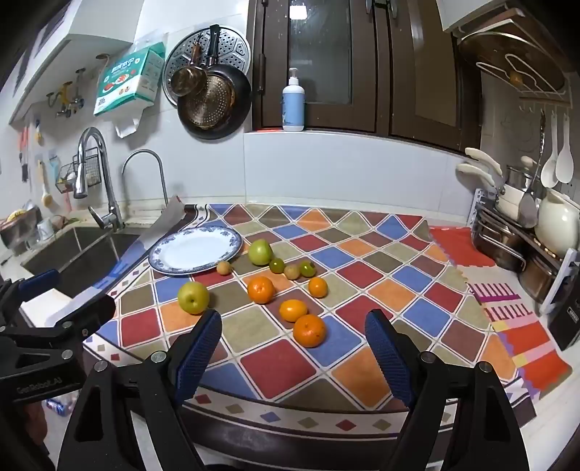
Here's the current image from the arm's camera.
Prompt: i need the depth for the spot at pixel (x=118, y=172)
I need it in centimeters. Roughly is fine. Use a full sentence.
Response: The distance from the camera to the spot at pixel (x=118, y=172) is 62 centimeters.

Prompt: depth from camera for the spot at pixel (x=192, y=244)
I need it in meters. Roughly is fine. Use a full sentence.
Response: The spot at pixel (x=192, y=244) appears at a camera distance of 0.49 meters.

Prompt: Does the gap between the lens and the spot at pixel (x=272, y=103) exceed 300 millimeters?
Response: Yes.

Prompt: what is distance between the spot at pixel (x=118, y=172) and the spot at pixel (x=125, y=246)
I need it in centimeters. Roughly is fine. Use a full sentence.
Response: The spot at pixel (x=118, y=172) and the spot at pixel (x=125, y=246) are 34 centimeters apart.

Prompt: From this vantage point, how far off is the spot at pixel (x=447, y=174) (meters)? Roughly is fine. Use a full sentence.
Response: The spot at pixel (x=447, y=174) lies at roughly 0.52 meters from the camera.

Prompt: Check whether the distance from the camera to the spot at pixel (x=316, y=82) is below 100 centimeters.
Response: Yes.

